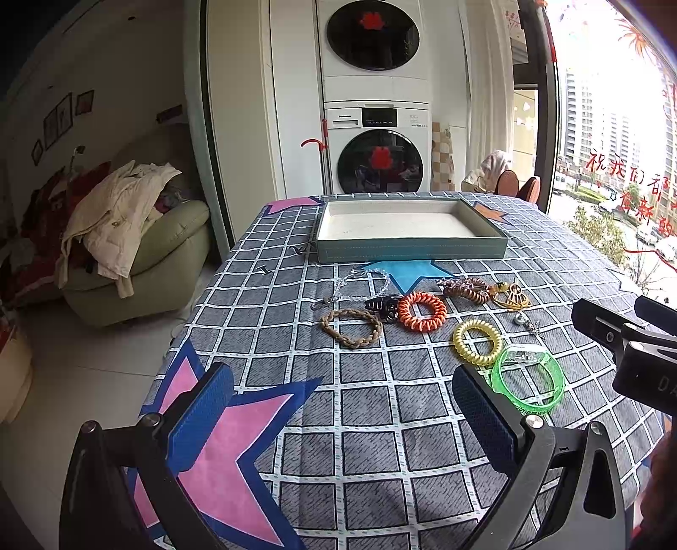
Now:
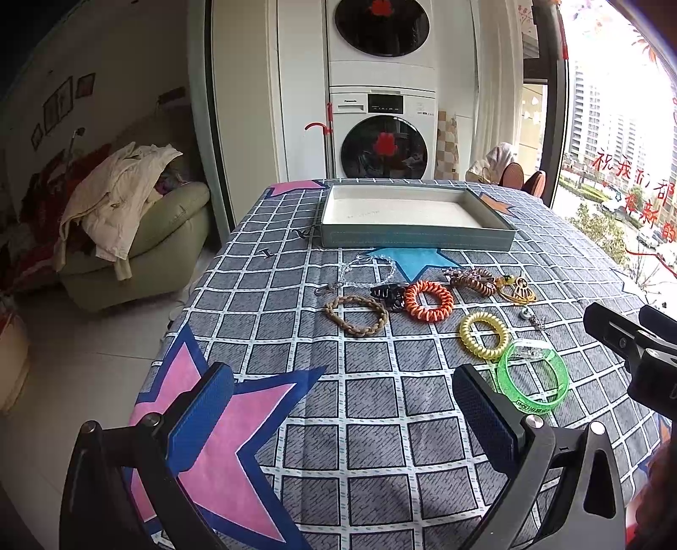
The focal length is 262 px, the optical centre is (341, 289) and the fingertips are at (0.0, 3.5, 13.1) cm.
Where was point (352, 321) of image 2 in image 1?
[348, 333]
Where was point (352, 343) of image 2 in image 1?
[347, 355]
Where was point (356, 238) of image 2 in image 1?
[351, 253]
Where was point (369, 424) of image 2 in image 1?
[364, 431]
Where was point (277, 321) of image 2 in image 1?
[275, 335]
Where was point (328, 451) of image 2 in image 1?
[324, 457]
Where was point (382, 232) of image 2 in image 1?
[377, 246]
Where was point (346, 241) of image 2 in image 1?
[342, 256]
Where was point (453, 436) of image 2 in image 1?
[447, 442]
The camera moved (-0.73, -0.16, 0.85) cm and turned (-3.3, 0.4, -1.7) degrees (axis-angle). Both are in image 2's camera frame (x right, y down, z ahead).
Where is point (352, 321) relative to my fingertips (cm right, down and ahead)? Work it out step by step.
Match in image 1: (348, 333)
Lens distortion: small
Without the rotation = (348, 333) rotated by (3.3, -0.4, 1.7) degrees = (345, 318)
Disparity in x = 345 - 352 = -7 px, too small to triangulate
Depth ≈ 24.8 cm
Right of the camera = (x - centre x) · depth / focal length = (352 - 341) · 24.8 / 262 = 1.0 cm
Down from the camera = (y - centre y) · depth / focal length = (321 - 289) · 24.8 / 262 = 3.0 cm
Offset = (right, down, depth) - fingertips = (1.0, 3.0, 24.8) - (0.0, 3.5, 13.1) = (1.0, -0.5, 11.7) cm
Between the fingers? no
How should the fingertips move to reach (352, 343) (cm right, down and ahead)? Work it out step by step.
Match in image 1: (347, 355)
Lens distortion: small
Without the rotation = (347, 355) rotated by (3.3, -0.4, 1.7) degrees = (343, 339)
Disparity in x = 343 - 352 = -9 px, too small to triangulate
Depth ≈ 22.6 cm
Right of the camera ≈ 1.0 cm
Down from the camera ≈ 4.8 cm
Offset = (right, down, depth) - fingertips = (1.0, 4.8, 22.6) - (0.0, 3.5, 13.1) = (1.0, 1.3, 9.5) cm
Between the fingers? no
